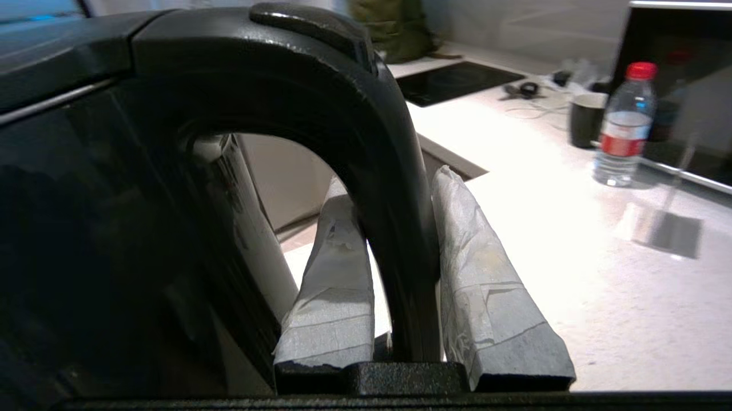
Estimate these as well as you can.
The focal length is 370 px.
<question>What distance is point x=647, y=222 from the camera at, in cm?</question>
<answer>57.7cm from the camera.</answer>
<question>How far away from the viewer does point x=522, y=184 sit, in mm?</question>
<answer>Estimated at 703mm.</answer>
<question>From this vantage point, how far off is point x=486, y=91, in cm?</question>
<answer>The depth is 115.6cm.</answer>
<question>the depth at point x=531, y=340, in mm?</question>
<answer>I'd estimate 70mm.</answer>
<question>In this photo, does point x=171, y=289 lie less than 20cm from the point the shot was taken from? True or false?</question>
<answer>True.</answer>
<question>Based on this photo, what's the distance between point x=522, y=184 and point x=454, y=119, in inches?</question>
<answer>They're about 13.9in apart.</answer>
